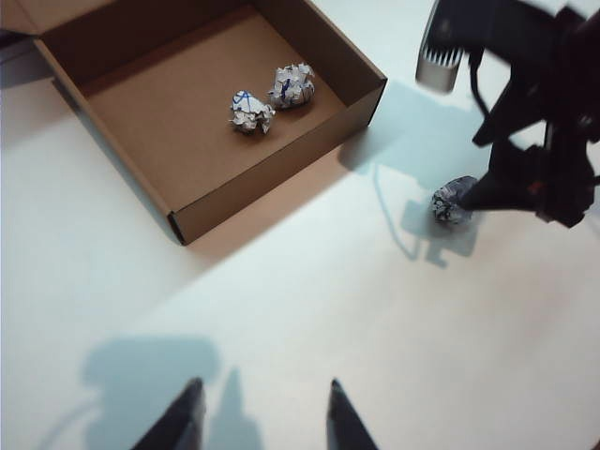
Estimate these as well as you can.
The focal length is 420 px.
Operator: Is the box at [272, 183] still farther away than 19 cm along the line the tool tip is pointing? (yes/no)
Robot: yes
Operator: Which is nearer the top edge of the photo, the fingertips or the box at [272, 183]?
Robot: the box at [272, 183]
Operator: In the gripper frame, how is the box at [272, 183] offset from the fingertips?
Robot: left: 2.3 cm; down: 6.1 cm; forward: 26.2 cm
